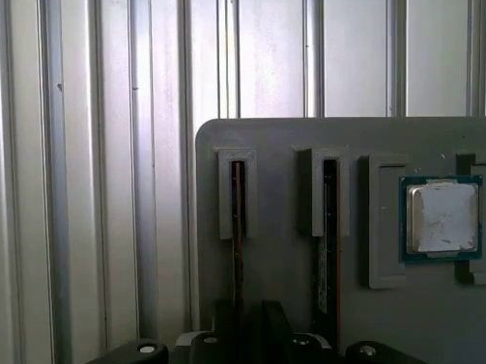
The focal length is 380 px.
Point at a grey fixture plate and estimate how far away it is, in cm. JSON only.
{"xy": [459, 316], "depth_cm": 17.6}
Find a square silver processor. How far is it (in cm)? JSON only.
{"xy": [443, 207], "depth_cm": 16.1}
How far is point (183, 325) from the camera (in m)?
0.178
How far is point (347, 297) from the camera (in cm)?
17.2
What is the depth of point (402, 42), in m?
0.176
